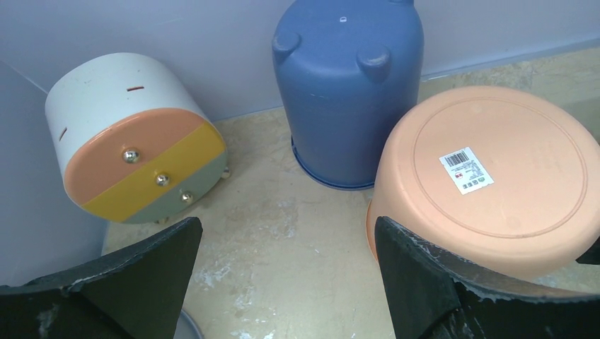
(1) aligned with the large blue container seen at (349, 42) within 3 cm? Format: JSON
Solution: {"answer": false}
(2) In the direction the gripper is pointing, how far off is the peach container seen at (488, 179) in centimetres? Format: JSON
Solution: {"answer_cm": 10.3}
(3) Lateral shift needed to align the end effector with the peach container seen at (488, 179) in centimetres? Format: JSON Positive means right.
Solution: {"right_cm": 18.1}
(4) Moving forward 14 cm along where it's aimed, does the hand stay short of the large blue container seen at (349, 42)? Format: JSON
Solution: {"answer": true}
